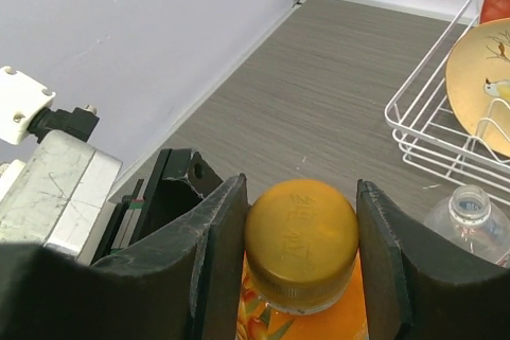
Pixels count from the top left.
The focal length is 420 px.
Would the horizontal pixel coordinate of the centre be larger than that of the bottle near <465, 217>? Format: JSON
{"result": "no"}
Going left to right through the image, is the bottle near <465, 217> the first of the bottle near <465, 217> and the cap near <301, 233> you would count? Format: JSON
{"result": "no"}
Would the bottle near <465, 217> need a longer hook than the cap near <301, 233> to pull it in to the camera? Format: JSON
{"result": "yes"}
